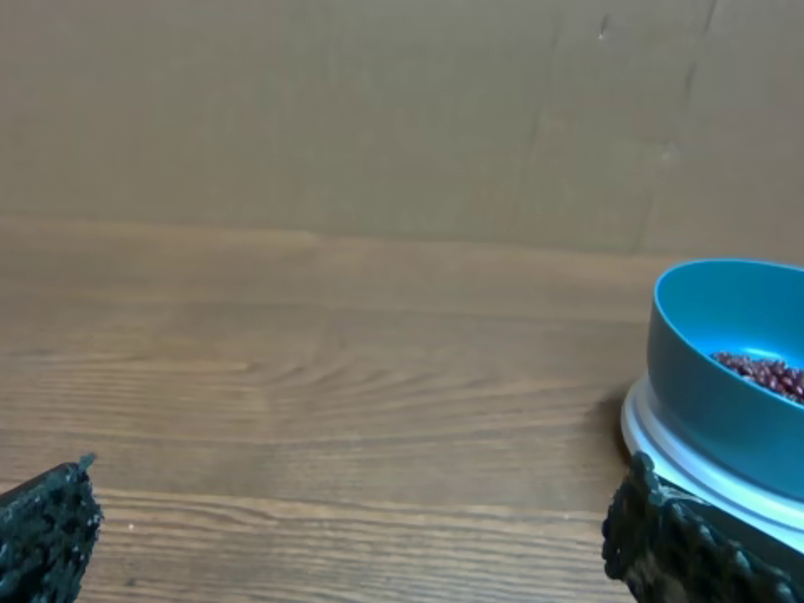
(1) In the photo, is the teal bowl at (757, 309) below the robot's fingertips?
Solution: no
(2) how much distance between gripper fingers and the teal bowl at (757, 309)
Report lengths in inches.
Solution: 14.7
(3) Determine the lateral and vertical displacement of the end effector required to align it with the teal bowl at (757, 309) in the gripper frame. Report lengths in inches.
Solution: right by 10.3, then down by 3.5
